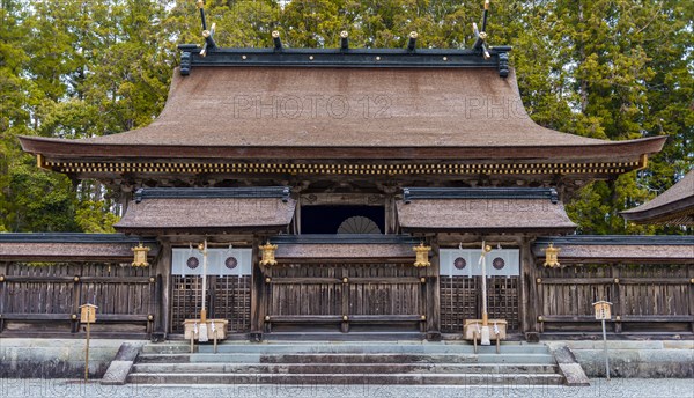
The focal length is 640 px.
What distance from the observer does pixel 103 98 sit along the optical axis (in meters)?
28.1

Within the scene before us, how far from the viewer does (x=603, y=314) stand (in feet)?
40.6

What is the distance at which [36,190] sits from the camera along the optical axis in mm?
27266

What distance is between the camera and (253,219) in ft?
42.6

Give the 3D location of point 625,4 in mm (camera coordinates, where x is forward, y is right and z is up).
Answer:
(27734, 11978, 8392)

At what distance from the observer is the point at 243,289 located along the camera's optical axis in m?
13.4

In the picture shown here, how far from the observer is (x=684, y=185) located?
16.2 m

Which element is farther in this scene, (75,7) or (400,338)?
(75,7)

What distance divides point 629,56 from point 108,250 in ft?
78.8

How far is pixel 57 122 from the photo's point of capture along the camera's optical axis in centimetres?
2788

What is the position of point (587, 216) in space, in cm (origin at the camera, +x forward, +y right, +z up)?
(2702, 1007, -75)

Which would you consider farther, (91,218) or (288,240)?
(91,218)

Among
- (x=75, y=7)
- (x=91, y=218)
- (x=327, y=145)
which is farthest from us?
(x=75, y=7)

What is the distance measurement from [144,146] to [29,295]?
157 inches

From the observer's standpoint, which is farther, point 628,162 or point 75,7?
point 75,7

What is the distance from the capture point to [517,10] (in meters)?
29.8

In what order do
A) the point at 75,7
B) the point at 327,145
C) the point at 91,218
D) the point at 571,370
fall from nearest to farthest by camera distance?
the point at 571,370
the point at 327,145
the point at 91,218
the point at 75,7

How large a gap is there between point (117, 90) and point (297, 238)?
63.4 feet

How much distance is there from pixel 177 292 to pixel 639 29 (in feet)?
79.8

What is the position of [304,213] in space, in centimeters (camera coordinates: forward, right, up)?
(2112, -138, -47)

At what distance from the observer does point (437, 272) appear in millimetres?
13242

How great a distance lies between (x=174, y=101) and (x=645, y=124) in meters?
20.9

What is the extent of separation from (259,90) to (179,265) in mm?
7867
